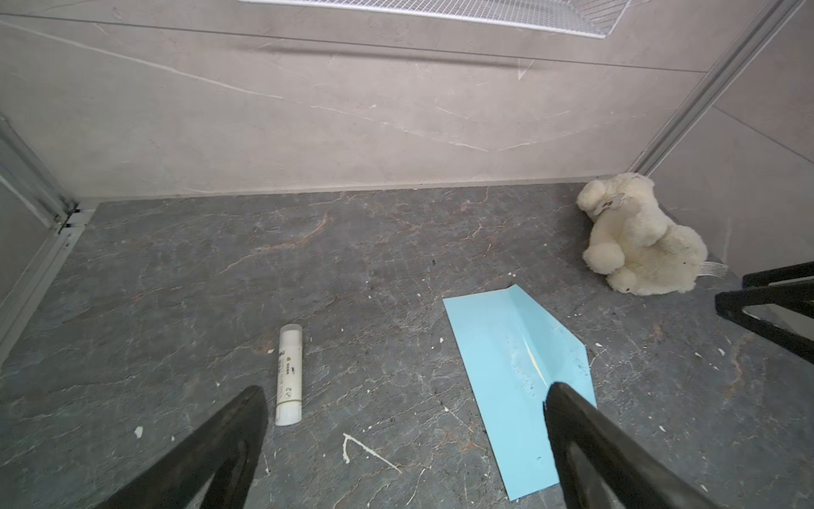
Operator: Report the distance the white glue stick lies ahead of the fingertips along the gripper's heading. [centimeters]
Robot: Approx. 15.6cm
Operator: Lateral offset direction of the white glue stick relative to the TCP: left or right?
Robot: Left
